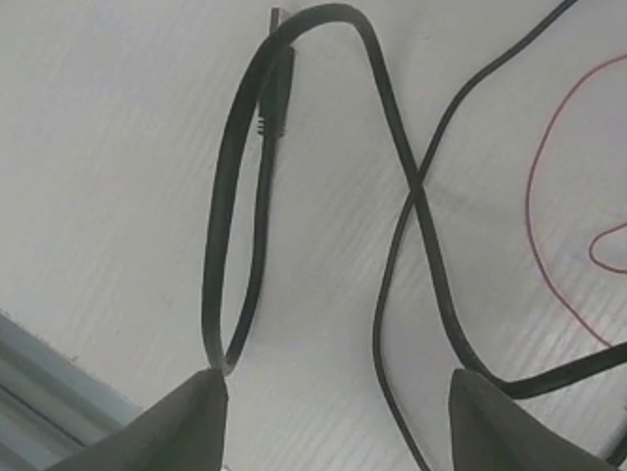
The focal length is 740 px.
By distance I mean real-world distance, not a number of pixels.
Q1. Estimate the distance that separates pixel column 386, row 108 and pixel column 469, row 287. Roughly is fine.
A1. 8 cm

Q2. How far does the camera sit from pixel column 543, row 183? Roughly is fine.
A2. 28 cm

Q3. Estimate how far pixel column 279, row 404 lies from pixel column 93, row 424 in the physical scene. Roughly is fine.
A3. 9 cm

Q4. How far is pixel column 279, row 404 from where the picture was taken? Roughly is fine.
A4. 30 cm

Q5. What distance separates pixel column 192, row 16 from the camera? Roughly is fine.
A5. 32 cm

Q6. What's the range from the camera to pixel column 386, row 108? Roughly is fine.
A6. 30 cm

